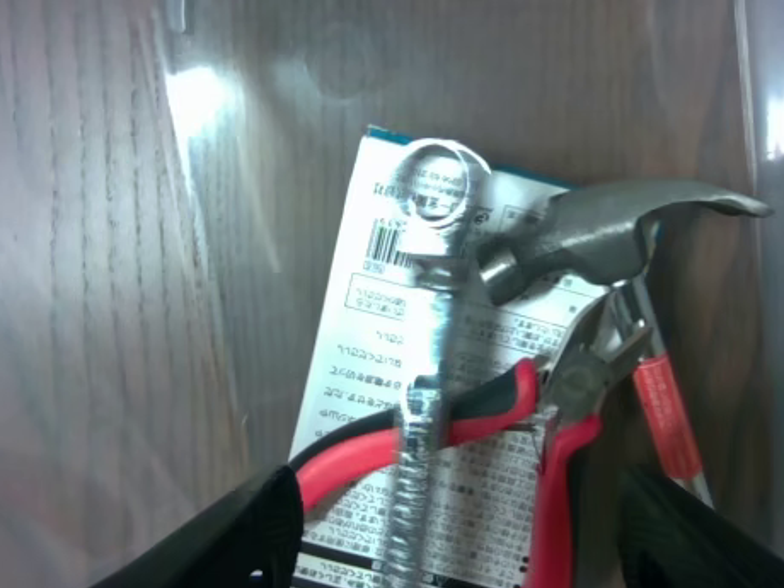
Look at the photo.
Operator: how far should the hand go to the side and up or down to be in front of the hammer
Measure in m. Return JSON. Count left and up as positive.
Robot: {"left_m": -0.032, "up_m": 0.032}
Operator: Is the gripper lined up with the red handle at (549, 578) to within 0.03 metres? Return JSON.
Robot: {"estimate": false}
Operator: Would moving the gripper 0.09 metres in its pointing direction leave it still before the hammer? Return JSON.
Robot: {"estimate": false}
